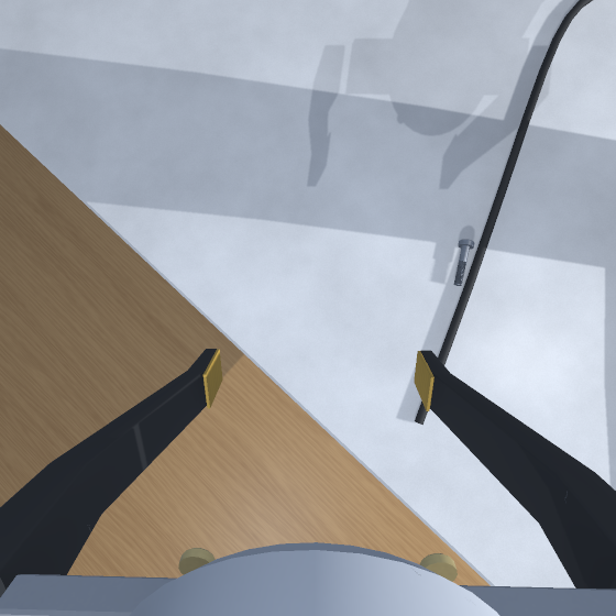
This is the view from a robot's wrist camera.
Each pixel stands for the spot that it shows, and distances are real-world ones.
1. how far away is the spot at pixel column 304, row 380 from the spot at pixel column 97, row 371
A rough figure will do.
994 mm
2. Tell me which of the spot at pixel column 67, row 416 and the bolt located at column 462, row 260 sits nearer to the lens.
the bolt located at column 462, row 260
3. Estimate the distance that separates the spot at pixel column 182, row 11 and the bolt located at column 462, row 260. A rough figure will do.
273 mm
4. Which one is more in the foreground, the spot at pixel column 253, row 219 or the spot at pixel column 116, row 273?
the spot at pixel column 253, row 219
5. Which is closer to the camera if you compare the spot at pixel column 182, row 11 and the spot at pixel column 304, row 380?
the spot at pixel column 304, row 380
